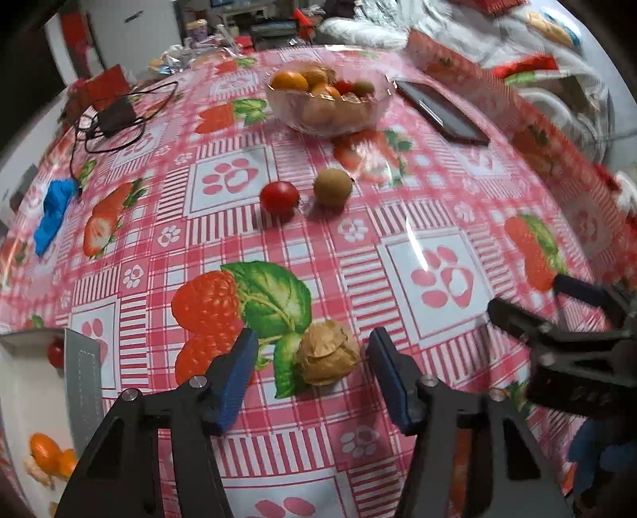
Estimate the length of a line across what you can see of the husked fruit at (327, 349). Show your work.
Real size ≈ 2.9 cm
Opposite edges: (324, 319), (332, 383)
Size in pixels = √((332 - 324)² + (383 - 319)²) = 64 px
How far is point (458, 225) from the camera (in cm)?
15.7
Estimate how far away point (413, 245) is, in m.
0.149
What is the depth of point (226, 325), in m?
0.128
